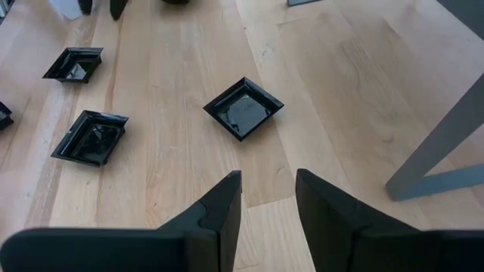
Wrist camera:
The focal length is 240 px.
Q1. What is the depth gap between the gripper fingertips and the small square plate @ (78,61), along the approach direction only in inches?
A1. 10.5

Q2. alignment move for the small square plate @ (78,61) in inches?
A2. 9.8 left, 1.5 up

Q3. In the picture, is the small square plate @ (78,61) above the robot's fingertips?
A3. yes

